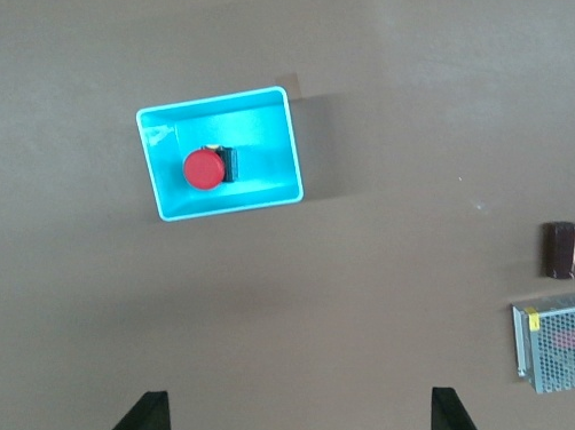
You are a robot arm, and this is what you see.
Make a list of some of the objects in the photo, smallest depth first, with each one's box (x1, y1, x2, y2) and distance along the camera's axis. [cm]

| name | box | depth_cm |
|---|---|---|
| red push button | [183, 149, 226, 190] | 41.4 |
| blue plastic tray | [136, 87, 304, 221] | 47.8 |

